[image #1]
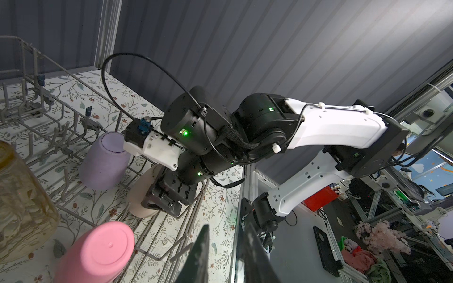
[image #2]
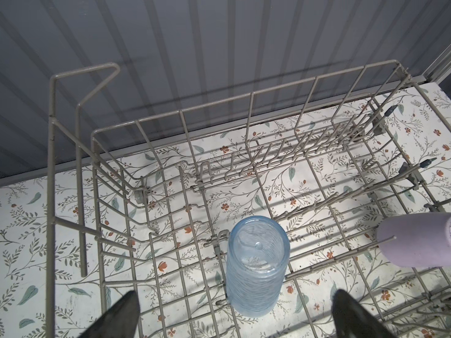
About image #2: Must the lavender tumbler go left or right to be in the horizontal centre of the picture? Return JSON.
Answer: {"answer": "left"}
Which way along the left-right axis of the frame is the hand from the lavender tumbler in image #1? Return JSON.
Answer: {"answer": "right"}
